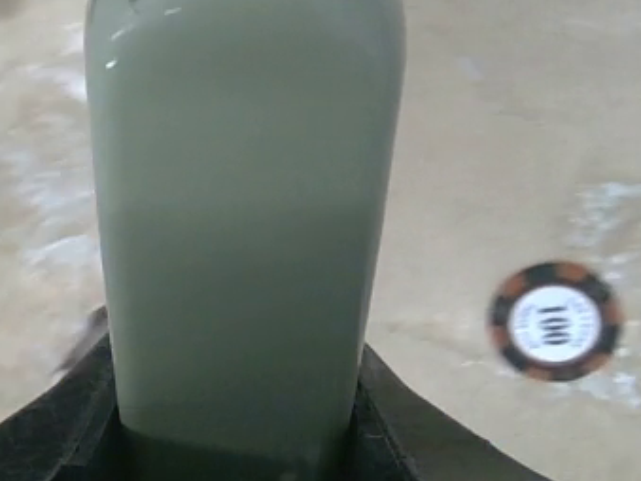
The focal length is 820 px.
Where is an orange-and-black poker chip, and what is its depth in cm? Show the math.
Position in the image: (553, 311)
Endpoints: (500, 349), (614, 293)
Span in the image = √((614 − 500)² + (349 − 293)²) = 127 px
Real span ≈ 3.9 cm
Depth = focal length × real span ÷ span in the image = 820 × 3.9 ÷ 127 = 25.2 cm
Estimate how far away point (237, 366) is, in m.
0.092
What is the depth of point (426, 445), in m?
0.092
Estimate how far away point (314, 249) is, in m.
0.082
